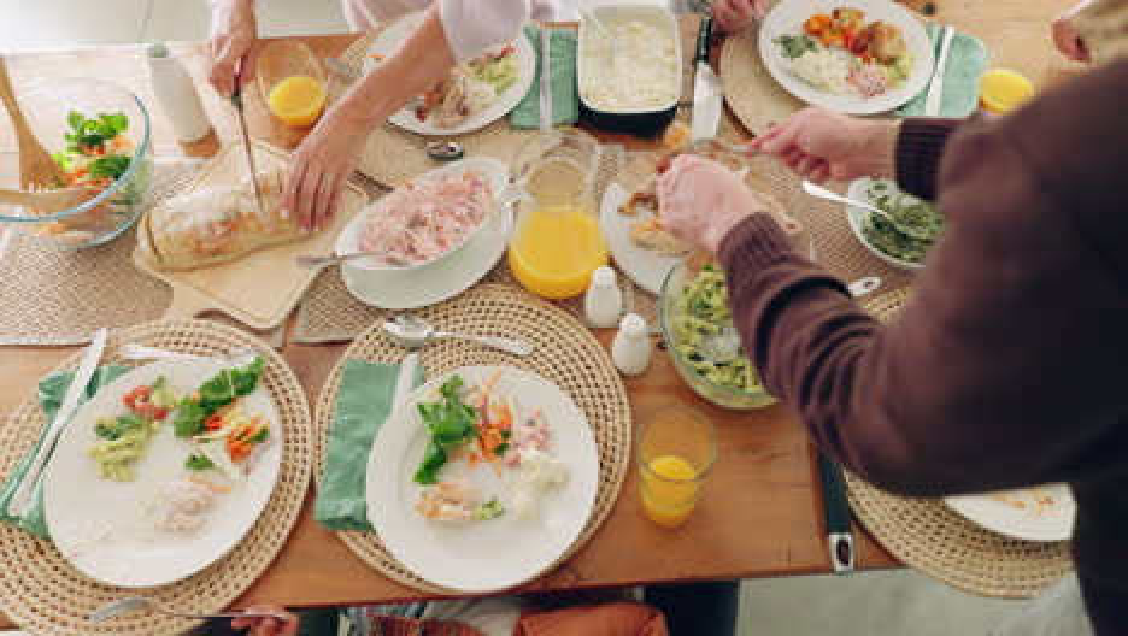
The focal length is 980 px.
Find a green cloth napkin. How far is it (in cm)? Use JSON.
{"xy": [355, 442], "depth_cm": 108.2}
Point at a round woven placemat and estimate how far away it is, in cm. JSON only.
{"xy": [550, 362], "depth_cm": 114.5}
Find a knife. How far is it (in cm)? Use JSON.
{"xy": [59, 425], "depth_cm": 108.4}
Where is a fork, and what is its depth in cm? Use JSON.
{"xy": [167, 610], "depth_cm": 97.5}
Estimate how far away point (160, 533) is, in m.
1.02
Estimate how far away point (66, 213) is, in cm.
117.4
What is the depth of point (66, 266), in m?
1.24
